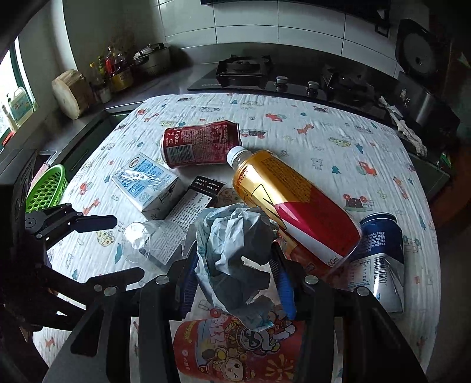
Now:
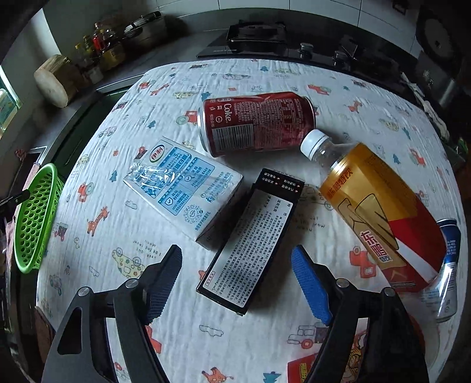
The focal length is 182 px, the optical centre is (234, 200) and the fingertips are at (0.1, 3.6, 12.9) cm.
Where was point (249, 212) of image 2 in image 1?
[181, 203]
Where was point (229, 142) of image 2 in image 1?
[177, 157]
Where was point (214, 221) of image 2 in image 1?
[157, 205]
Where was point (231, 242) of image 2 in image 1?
[165, 221]
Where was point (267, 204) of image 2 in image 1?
[194, 198]
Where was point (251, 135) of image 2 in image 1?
[191, 152]
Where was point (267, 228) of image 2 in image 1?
[190, 213]
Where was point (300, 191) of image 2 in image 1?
[219, 189]
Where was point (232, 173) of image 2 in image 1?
[172, 175]
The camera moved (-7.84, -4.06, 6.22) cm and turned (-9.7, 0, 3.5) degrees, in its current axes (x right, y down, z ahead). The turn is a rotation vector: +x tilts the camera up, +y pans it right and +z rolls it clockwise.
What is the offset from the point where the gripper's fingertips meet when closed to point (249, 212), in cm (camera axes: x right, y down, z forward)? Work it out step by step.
Same point in image 1: (181, 203)
Lens distortion: small
With the camera's turn undone = (181, 203) rotated by (9.7, 0, -3.5) degrees = (180, 175)
Shift in x = 180 - 249 = -69 px
Pixels from centre = 180 - 234 = -54 px
Depth = (focal length × move right - pixels from centre × move ahead) / shift = (182 × (-7.84) - (-54) × 6.22) / (-69) = (-1426.88 - (-335.88)) / (-69) = -1091 / (-69) = 15.8 cm
Right of the camera = (x - centre x) × depth / focal length = (249 - 234) × 15.8 / 182 = 1.3 cm
Down from the camera = (y - centre y) × depth / focal length = (212 - 200) × 15.8 / 182 = 1.0 cm
Offset = (right, down, depth) - fingertips = (1.3, 1.0, 15.8) - (0.1, 3.6, 12.9) = (1.2, -2.6, 2.9) cm
Would the fingertips close on that exact spot? no
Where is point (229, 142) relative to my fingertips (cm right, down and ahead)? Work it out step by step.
Same point in image 1: (177, 157)
Lens distortion: too large to triangulate
Depth by eye ≈ 16.1 cm
Right of the camera ≈ -0.5 cm
Down from the camera ≈ -5.3 cm
Offset = (right, down, depth) - fingertips = (-0.5, -5.3, 16.1) - (0.1, 3.6, 12.9) = (-0.6, -8.9, 3.2) cm
Would the fingertips close on that exact spot? no
